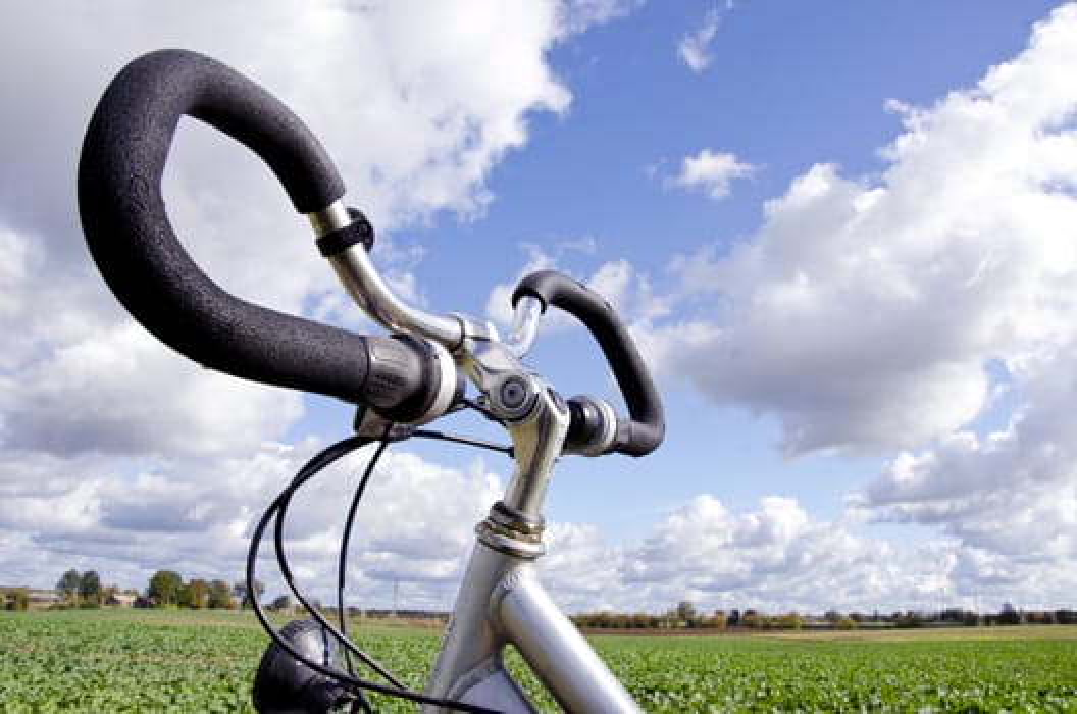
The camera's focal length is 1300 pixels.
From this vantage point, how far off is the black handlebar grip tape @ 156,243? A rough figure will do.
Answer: 63 centimetres.
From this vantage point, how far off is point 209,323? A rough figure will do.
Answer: 65 centimetres.
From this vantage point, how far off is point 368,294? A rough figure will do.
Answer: 78 centimetres.
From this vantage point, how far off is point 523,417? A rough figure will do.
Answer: 80 centimetres.
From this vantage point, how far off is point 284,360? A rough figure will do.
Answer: 68 centimetres.
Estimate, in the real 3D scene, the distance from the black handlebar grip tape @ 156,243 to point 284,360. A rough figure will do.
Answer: 9 centimetres.
